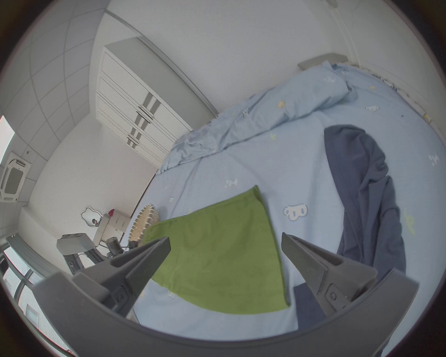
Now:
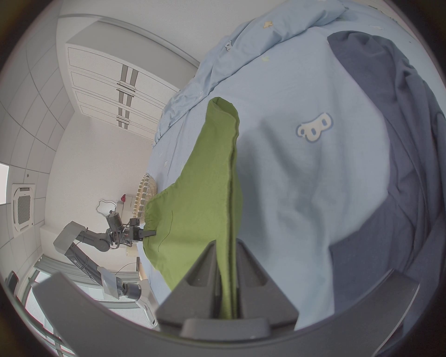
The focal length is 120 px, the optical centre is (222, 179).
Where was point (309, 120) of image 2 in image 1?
[293, 205]
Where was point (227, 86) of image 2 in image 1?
[239, 152]
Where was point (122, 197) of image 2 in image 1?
[110, 211]
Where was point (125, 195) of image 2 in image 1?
[114, 210]
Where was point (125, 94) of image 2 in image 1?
[143, 118]
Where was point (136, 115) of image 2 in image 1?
[147, 139]
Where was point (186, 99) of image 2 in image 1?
[201, 147]
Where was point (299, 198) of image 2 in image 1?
[278, 255]
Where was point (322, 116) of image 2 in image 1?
[302, 206]
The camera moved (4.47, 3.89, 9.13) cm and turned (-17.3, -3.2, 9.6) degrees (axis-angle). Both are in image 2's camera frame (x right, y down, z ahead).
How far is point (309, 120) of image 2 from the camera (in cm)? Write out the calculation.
Match in image 1: (293, 205)
Lens distortion: too large to triangulate
Depth by eye ≈ 13.3 cm
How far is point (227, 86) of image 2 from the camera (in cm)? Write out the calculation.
Match in image 1: (239, 152)
Lens distortion: too large to triangulate
Depth by eye ≈ 33.6 cm
